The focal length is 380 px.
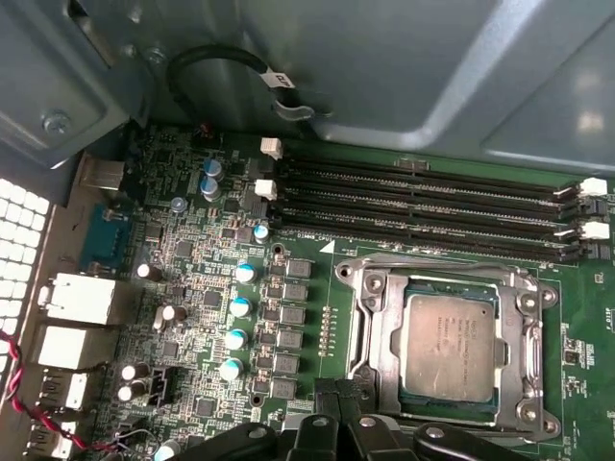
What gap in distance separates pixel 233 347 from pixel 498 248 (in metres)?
0.13

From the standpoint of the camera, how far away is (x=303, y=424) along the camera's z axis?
0.11 meters

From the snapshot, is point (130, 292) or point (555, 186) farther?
point (555, 186)

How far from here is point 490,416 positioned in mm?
159

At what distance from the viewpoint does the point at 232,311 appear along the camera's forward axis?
0.16m

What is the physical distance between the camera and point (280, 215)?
0.18 m

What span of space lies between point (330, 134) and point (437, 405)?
13.3cm

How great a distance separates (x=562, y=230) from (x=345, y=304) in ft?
0.35

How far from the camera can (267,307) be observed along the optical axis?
171mm

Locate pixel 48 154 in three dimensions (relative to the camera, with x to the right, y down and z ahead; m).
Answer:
(-0.088, -0.028, 0.128)

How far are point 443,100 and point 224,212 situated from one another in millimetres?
108

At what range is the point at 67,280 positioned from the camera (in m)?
0.14

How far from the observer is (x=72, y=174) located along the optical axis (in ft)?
0.49

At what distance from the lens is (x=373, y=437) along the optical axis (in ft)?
0.33

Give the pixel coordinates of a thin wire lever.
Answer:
(361, 327)

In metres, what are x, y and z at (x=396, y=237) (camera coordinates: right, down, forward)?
(0.042, 0.001, 0.178)

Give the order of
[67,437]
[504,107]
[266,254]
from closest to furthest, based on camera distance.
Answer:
[67,437], [504,107], [266,254]

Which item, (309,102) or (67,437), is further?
(309,102)
